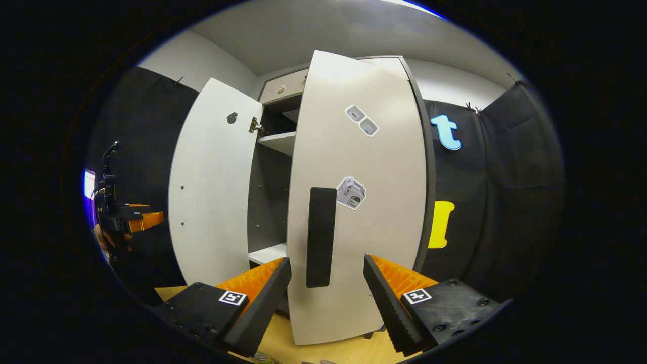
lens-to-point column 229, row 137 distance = 38 cm
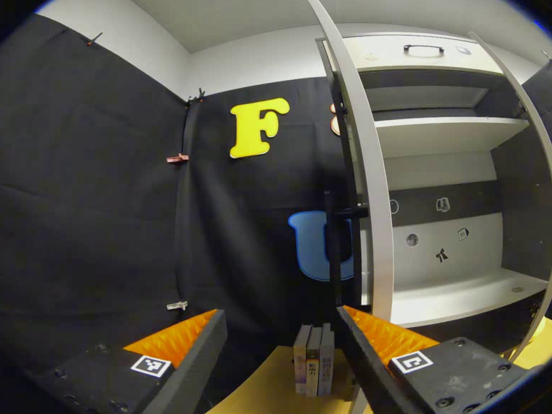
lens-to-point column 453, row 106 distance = 51 cm
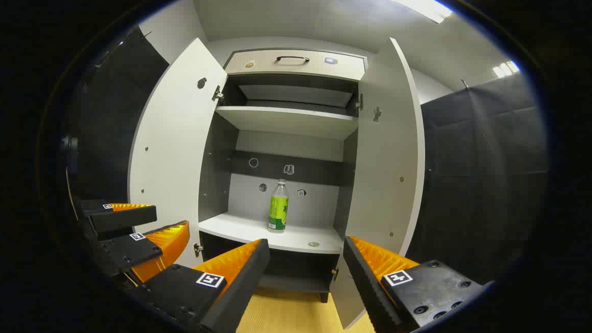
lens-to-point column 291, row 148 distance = 69 cm
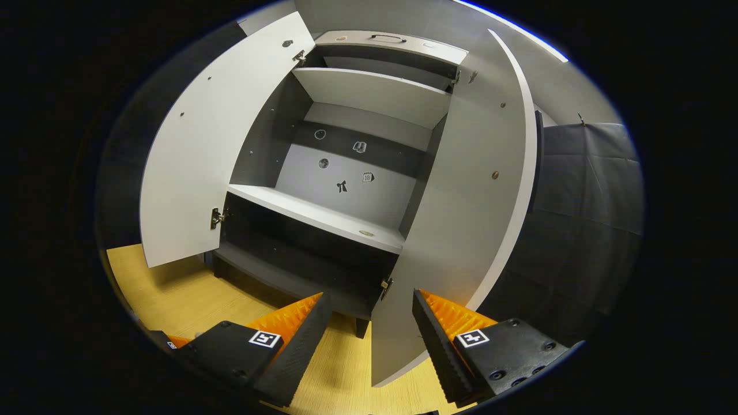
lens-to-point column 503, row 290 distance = 70 cm
